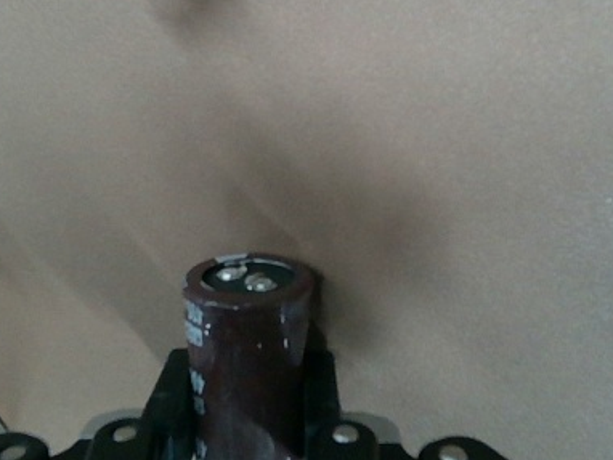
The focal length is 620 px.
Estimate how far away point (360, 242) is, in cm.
15.1
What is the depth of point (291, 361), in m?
0.14
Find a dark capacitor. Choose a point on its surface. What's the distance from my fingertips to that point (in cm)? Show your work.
Where the fingertips would meet: pixel (250, 408), depth ≈ 16.4 cm
Dark capacitor: pixel (247, 383), depth ≈ 13.4 cm
Forward = object depth − fingertip depth = 13.4 − 16.4 = -3.0 cm
Right of the fingertips ≈ 0.1 cm
Down from the fingertips ≈ -1.7 cm
Straight-line distance = √(forward² + right² + down²) = √((-3.0)² + 0.1² + (-1.7)²) = 3.4 cm
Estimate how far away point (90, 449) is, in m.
0.11
